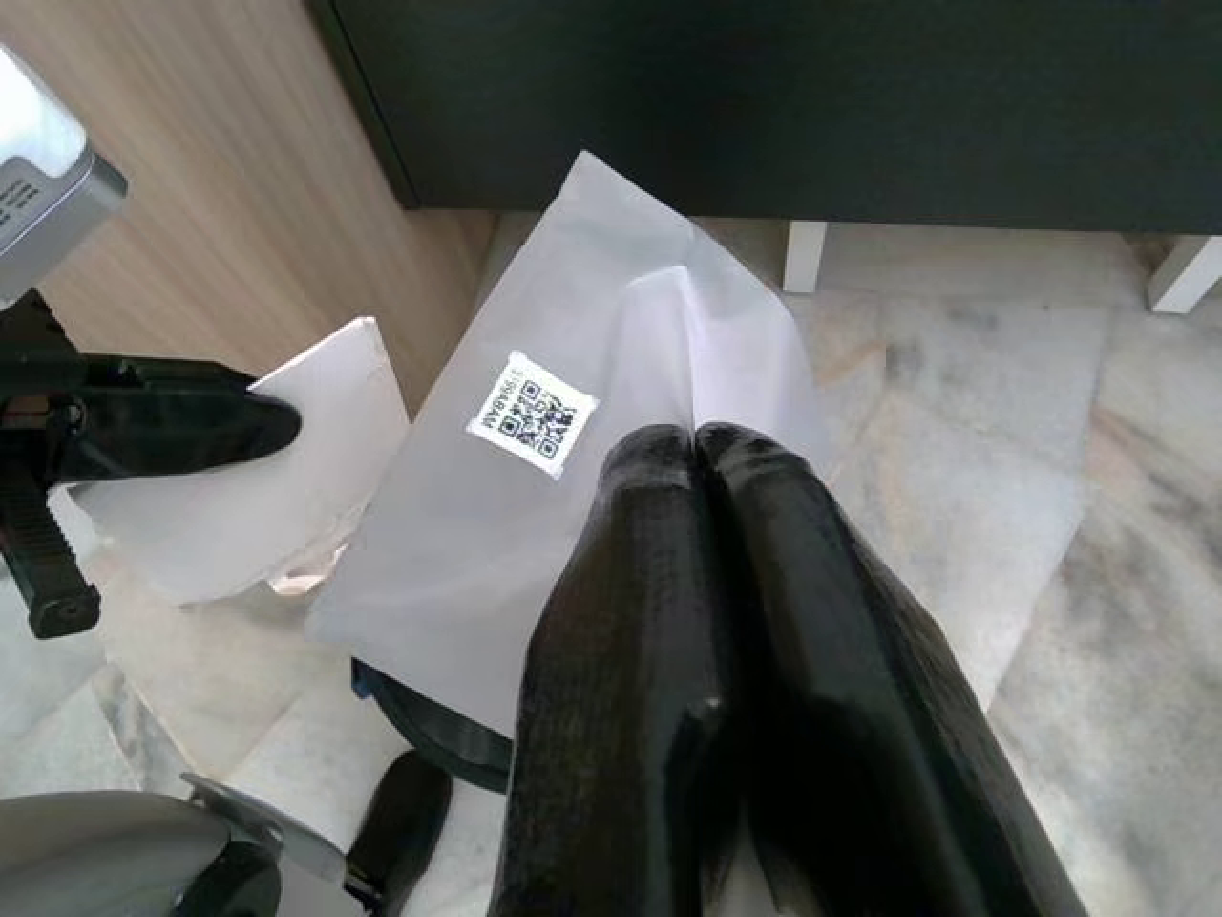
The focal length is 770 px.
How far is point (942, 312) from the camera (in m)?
0.879
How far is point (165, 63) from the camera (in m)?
0.464
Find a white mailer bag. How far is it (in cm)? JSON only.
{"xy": [485, 554], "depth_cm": 11.6}
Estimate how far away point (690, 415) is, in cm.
11.9
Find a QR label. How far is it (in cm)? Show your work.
Pixel: (531, 413)
Opposite edges: (491, 392), (577, 437)
Apparent span = sqrt((577 - 491)^2 + (437 - 392)^2) = 97 px
Actual span ≈ 1.5 cm
Distance from the camera = focal length * actual span / apparent span = 770 * 1.5 / 97 = 11.9 cm
